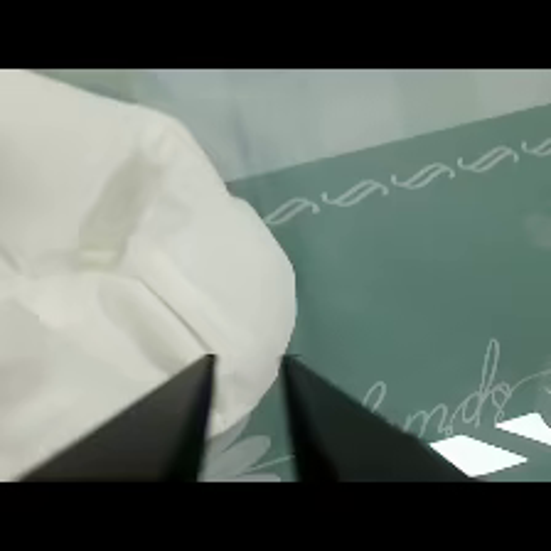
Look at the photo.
farther item, the surface at (141, 200) vs the surface at (532, 257): the surface at (532, 257)
the surface at (527, 180) distance from lens: 297 millimetres
point-to-point distance the surface at (45, 284)–the surface at (141, 200): 54 millimetres
distance from the surface at (532, 257) to the surface at (298, 198): 128 millimetres
the surface at (407, 259) distance to camera: 290 millimetres
the surface at (45, 284) range from camera: 253 millimetres
